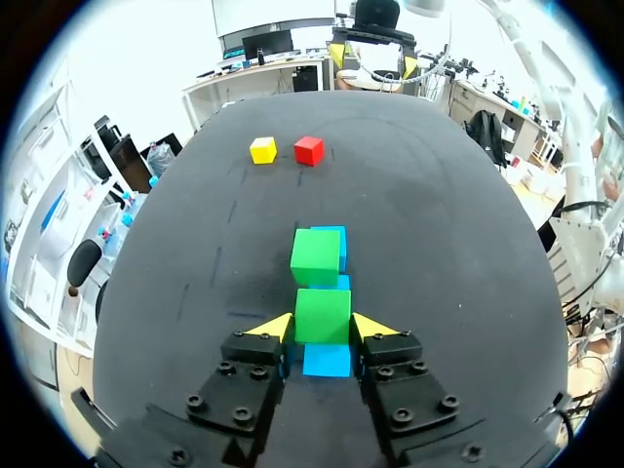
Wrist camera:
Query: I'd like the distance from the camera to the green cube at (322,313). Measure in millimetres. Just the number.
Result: 104
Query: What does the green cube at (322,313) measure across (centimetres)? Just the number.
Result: 3.0
